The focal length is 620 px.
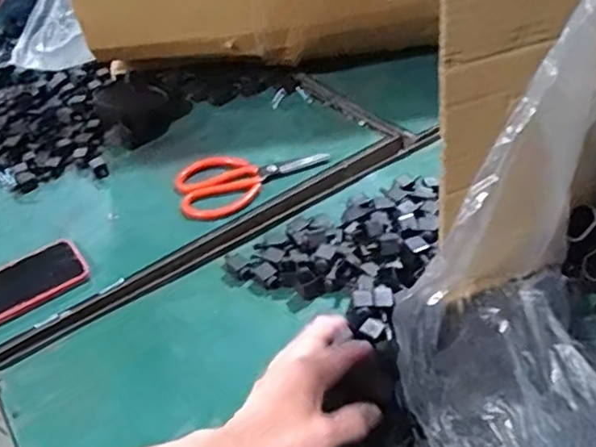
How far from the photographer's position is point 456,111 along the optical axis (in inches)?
18.07

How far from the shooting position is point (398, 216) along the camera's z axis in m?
0.67

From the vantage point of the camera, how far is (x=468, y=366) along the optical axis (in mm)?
508

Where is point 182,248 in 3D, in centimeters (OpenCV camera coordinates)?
(-12.4, 2.7, 67.1)

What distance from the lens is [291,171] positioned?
756 millimetres

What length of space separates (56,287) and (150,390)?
0.546 ft

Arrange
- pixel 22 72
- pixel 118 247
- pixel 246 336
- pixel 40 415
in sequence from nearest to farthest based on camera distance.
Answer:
pixel 40 415
pixel 246 336
pixel 118 247
pixel 22 72

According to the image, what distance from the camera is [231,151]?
0.80 metres

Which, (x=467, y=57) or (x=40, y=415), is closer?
(x=467, y=57)

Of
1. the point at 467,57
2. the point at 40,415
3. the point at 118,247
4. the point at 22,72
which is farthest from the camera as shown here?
the point at 22,72

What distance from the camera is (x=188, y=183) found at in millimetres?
749

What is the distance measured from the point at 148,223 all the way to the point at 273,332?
0.669 ft

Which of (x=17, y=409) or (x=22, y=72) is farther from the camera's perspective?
(x=22, y=72)

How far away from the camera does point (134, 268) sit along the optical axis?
25.63 inches

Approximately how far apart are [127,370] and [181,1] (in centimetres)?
47.3

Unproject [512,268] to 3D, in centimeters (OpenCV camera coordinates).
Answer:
(18.9, 3.9, 55.2)

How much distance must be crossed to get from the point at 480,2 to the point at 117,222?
46.4 centimetres

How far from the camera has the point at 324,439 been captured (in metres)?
0.42

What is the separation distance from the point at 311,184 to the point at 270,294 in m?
0.17

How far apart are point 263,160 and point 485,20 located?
1.299 ft

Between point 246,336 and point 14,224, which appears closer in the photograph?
point 246,336

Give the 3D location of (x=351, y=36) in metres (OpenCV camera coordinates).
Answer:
(0.072, -0.254, 0.851)

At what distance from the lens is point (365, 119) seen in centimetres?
83.1
